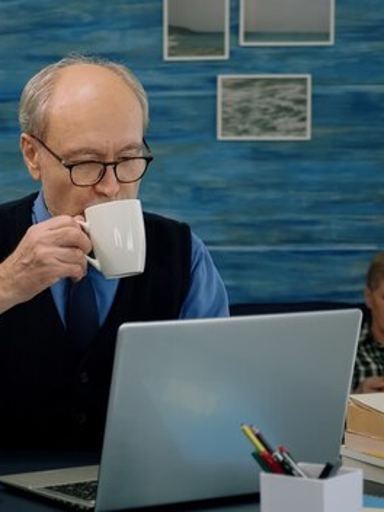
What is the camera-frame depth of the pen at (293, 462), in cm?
136.8
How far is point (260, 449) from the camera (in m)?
1.39
